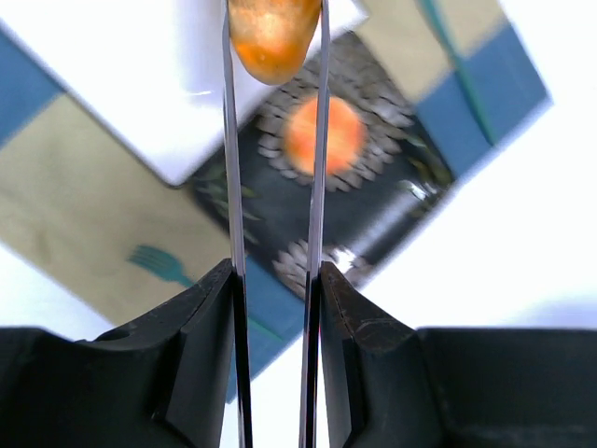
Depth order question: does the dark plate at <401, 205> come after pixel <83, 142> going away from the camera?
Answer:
yes
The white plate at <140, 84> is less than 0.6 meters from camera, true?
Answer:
yes
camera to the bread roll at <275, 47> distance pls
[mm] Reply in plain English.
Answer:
Seen from the camera, the bread roll at <275, 47> lies at a depth of 168 millimeters.
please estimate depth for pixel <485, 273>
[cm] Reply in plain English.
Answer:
From the viewpoint of this photo, pixel <485, 273> is 43.1 centimeters away.
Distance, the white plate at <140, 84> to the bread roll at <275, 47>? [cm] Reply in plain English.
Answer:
The white plate at <140, 84> and the bread roll at <275, 47> sit about 15.5 centimeters from each other.
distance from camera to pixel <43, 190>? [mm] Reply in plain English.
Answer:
The estimated depth of pixel <43, 190> from the camera is 285 millimeters.
